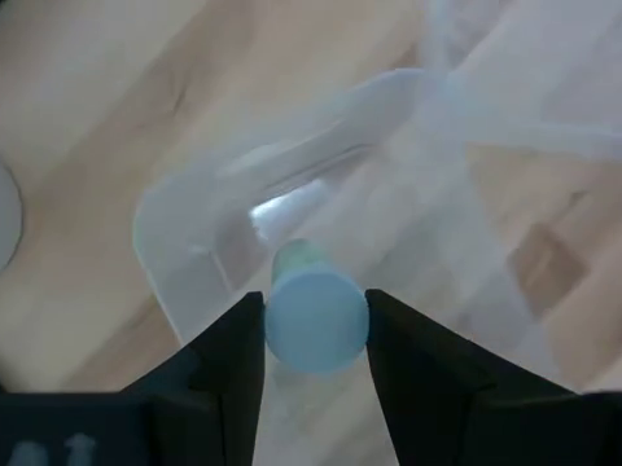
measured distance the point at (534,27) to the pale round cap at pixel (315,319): 9.0 inches
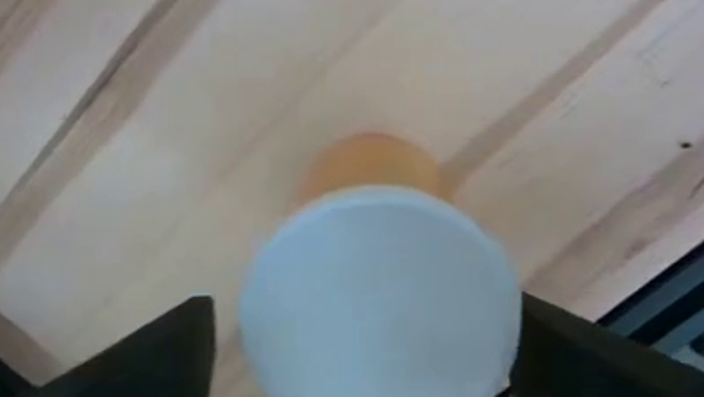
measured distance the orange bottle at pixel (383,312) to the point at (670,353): 4.4 inches
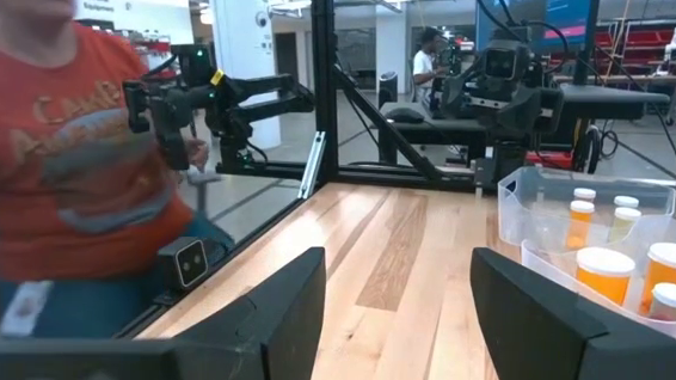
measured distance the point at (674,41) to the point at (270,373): 206.2 inches
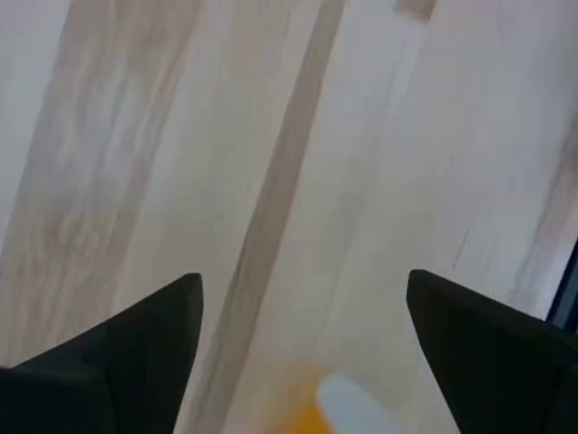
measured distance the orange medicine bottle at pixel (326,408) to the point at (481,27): 6.8 inches
